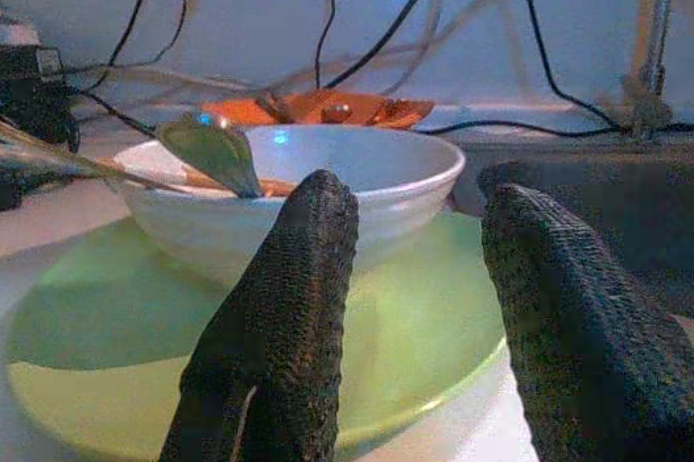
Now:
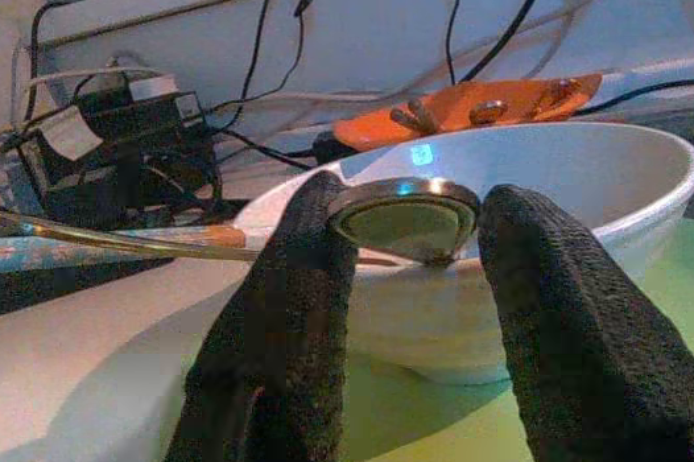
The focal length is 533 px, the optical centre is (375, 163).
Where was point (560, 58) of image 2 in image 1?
[411, 84]
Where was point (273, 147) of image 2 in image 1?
[136, 118]
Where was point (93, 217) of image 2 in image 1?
out of view
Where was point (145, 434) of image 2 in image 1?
out of view
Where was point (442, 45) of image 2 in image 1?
[313, 53]
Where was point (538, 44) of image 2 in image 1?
[395, 68]
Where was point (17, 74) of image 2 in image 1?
out of view
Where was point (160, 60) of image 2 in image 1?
[24, 8]
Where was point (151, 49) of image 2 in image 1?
out of view
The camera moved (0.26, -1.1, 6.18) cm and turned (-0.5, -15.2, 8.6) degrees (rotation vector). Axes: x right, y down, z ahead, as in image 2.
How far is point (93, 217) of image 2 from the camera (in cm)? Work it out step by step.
Match in image 1: out of view, so can't triangulate
Depth by eye ≈ 39.9 cm
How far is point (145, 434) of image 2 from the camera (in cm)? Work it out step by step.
Match in image 1: out of view, so can't triangulate
Depth by eye ≈ 21.3 cm
